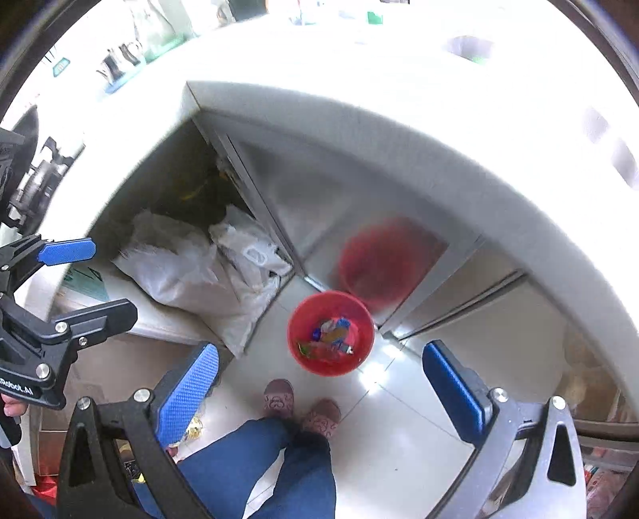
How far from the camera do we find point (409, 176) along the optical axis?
11.8 centimetres

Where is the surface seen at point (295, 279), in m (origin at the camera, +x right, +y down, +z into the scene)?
(-0.101, 0.031, 0.918)

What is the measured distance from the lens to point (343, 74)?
0.13m

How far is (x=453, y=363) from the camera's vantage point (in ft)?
0.26

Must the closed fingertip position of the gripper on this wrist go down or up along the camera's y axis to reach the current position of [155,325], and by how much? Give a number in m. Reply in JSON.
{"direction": "down", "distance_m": 0.077}

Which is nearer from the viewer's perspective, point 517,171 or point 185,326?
point 517,171

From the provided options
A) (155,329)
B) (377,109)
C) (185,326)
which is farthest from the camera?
(185,326)

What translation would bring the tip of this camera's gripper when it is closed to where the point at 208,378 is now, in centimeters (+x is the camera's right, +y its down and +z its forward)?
(-5.2, 1.1, -3.8)

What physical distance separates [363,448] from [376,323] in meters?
0.48

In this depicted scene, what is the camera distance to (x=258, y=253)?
67.0cm

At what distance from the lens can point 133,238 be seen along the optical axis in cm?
40.1

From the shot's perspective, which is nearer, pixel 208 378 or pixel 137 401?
pixel 137 401

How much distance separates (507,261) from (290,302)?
82.5 centimetres

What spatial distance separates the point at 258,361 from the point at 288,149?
82.1 cm

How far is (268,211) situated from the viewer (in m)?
0.43

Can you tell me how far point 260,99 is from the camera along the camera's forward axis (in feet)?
0.46

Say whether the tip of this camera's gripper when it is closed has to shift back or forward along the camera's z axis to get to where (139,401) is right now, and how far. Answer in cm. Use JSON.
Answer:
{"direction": "back", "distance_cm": 7.4}

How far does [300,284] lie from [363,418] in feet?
1.82

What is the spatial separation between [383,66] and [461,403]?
0.676ft

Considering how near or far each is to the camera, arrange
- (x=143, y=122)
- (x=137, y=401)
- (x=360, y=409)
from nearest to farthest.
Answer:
1. (x=137, y=401)
2. (x=143, y=122)
3. (x=360, y=409)

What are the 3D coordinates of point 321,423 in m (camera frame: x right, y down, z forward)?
(-0.004, 0.488, 0.666)

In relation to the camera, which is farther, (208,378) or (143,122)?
(143,122)

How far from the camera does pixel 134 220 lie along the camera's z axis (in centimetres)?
40.3

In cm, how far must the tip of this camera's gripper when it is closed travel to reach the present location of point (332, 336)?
63.3

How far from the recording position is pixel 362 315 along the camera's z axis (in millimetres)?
655

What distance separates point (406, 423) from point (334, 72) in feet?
3.07

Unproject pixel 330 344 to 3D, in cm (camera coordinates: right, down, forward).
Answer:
(2.5, 22.9, 73.2)
